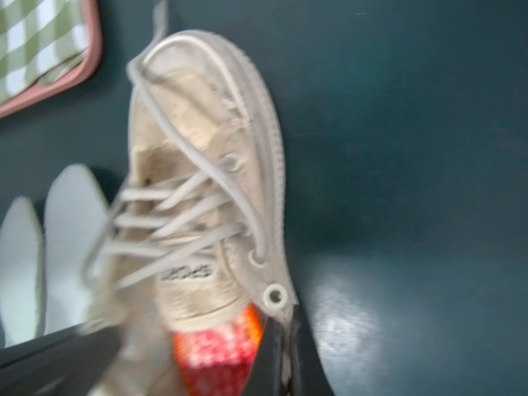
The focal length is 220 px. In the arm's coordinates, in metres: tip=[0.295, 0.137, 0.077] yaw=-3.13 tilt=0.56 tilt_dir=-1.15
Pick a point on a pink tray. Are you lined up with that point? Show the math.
Pink tray: pixel (37, 92)
Spot straight below the gripper: (280, 321)
Offset right in the image ≈ -0.244 m
Offset up in the image ≈ 0.143 m
Image right, in the arm's axes = (cos(yaw), sin(yaw)) = (cos(-3.13), sin(-3.13)) = (-1.000, -0.012)
Image up, in the arm's axes = (-sin(yaw), cos(yaw)) = (0.012, -1.000)
Move = offset right · image right + offset up · image up = -0.244 · (-1.000, -0.012) + 0.143 · (0.012, -1.000) = (0.246, -0.140) m
Goal = tip + move = (0.295, 0.137) + (0.246, -0.140) = (0.541, -0.003) m
Length of the move = √(0.246² + (-0.140)²) = 0.283 m
Lined up (within 0.02 m)? 0.283 ≥ 0.02, so no
